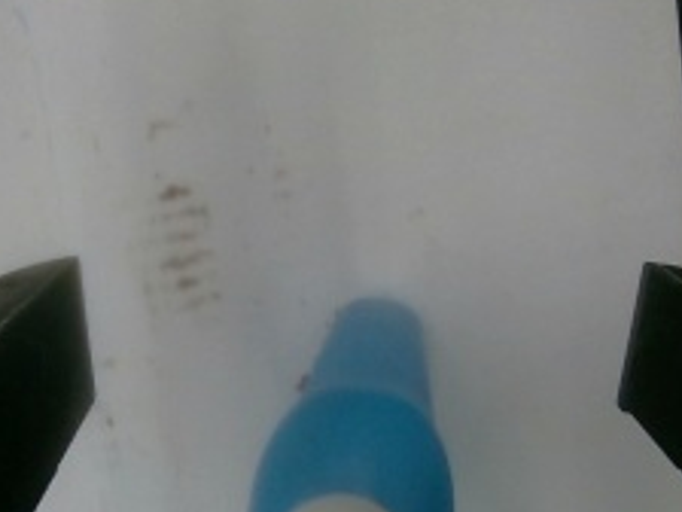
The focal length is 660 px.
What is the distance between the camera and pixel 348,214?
Roughly 319mm
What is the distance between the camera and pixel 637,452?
Roughly 317mm
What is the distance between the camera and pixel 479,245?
Roughly 315mm
